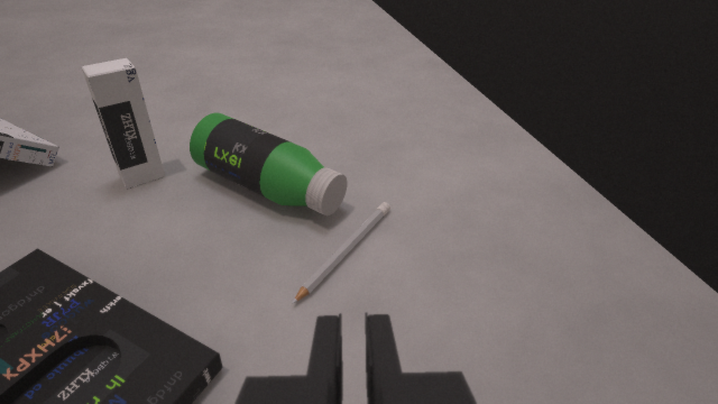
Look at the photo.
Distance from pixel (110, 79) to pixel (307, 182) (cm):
14 centimeters
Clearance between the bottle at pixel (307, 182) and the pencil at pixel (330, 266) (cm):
2 centimeters
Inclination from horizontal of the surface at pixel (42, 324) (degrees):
0 deg
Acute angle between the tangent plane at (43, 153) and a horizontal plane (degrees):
90 deg
